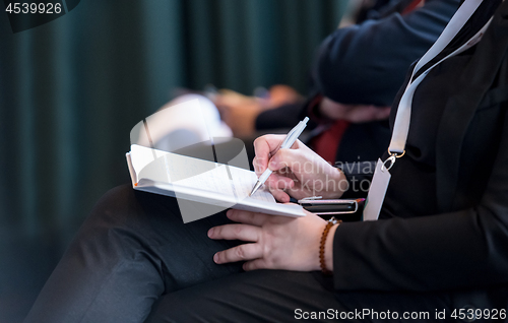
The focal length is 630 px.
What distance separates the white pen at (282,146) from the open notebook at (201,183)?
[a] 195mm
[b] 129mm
b
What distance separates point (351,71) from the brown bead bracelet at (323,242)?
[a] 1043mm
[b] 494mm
b
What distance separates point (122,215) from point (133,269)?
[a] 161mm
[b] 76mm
b
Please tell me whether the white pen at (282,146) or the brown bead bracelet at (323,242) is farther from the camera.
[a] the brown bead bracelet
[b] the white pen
b
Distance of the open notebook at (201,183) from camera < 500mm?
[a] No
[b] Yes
a
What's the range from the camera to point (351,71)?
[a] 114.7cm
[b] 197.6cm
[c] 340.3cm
a
